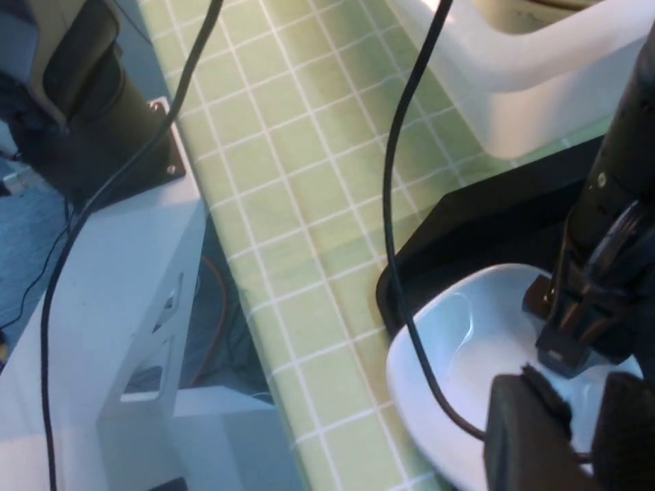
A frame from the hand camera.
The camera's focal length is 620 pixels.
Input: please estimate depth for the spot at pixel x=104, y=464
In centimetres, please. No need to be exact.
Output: 52 centimetres
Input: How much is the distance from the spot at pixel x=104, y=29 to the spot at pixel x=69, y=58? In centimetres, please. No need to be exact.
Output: 3 centimetres
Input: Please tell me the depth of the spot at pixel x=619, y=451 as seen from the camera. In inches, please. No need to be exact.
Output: 4 inches
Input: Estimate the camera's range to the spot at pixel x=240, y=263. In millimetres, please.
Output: 460 millimetres
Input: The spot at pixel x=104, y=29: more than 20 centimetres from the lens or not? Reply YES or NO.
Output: YES
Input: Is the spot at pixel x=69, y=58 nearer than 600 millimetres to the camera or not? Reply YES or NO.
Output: YES
